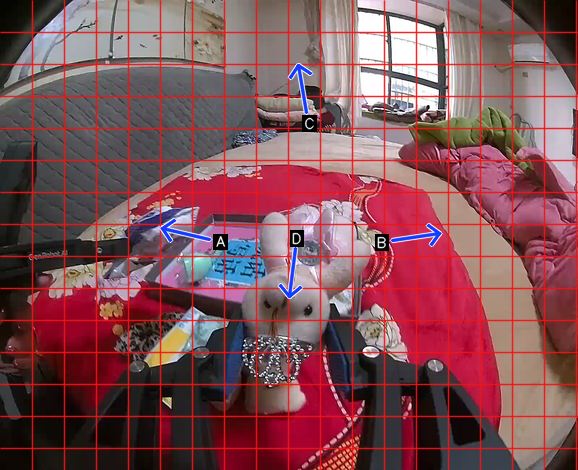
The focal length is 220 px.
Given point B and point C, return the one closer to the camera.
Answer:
point B
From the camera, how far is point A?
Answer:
154 mm
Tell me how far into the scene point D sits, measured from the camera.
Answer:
95 mm
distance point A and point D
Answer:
121 mm
